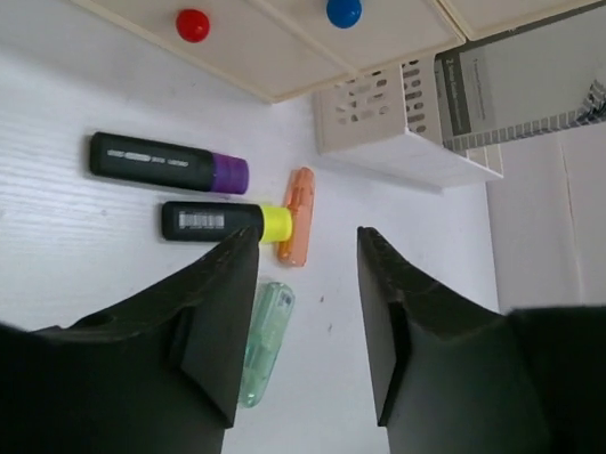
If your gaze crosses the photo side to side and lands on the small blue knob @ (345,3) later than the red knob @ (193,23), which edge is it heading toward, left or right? right
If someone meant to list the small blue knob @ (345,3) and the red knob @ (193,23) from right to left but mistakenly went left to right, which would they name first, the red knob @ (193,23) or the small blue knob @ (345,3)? the red knob
